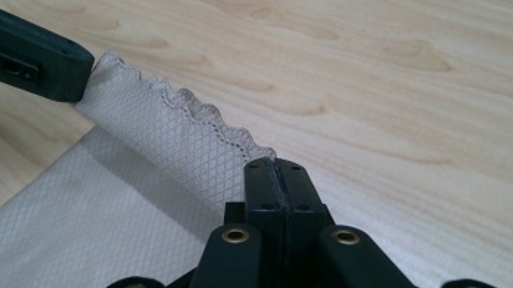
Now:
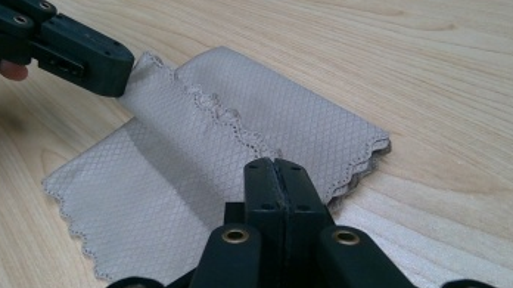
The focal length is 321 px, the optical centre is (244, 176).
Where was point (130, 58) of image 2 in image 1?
moved
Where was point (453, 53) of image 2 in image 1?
[320, 150]
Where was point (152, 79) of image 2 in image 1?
moved
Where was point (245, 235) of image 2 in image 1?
on the gripper
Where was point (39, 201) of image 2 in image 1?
out of view
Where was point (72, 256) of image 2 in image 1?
out of view
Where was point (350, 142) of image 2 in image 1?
out of view
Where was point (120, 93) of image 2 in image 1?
moved
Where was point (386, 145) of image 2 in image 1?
out of view
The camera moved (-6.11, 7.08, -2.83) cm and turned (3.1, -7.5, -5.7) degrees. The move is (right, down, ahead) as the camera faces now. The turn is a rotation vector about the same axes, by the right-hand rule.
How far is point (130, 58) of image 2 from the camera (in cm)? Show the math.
Match in image 1: it moved, so can't triangulate
Depth ≈ 15.3 cm
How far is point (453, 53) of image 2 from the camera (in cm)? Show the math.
Match in image 1: (320, 150)
Lens distortion: small
With the camera's turn undone = (320, 150) rotated by (-3.1, 7.5, 5.7) degrees = (367, 177)
Shift in y = 177 − 53 = 124 px
Pixels from centre = 177 − 176 = 1 px
Depth = (focal length × move down − pixels from centre × move ahead) / shift = (321 × 7.08 − 1 × (-2.83)) / 124 = (2272.68 − (-2.83)) / 124 = 2275.51 / 124 = 18.4 cm
